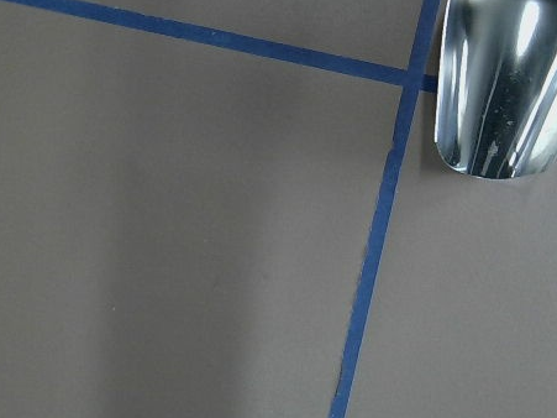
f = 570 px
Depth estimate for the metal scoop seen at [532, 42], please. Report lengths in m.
~0.313 m.
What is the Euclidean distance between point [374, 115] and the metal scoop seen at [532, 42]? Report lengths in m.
~0.098 m.
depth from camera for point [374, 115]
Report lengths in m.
~0.350 m.
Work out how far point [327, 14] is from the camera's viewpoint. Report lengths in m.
~0.349 m.
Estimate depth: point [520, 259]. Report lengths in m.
~0.349 m.
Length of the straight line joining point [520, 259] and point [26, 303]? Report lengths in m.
~0.312 m.
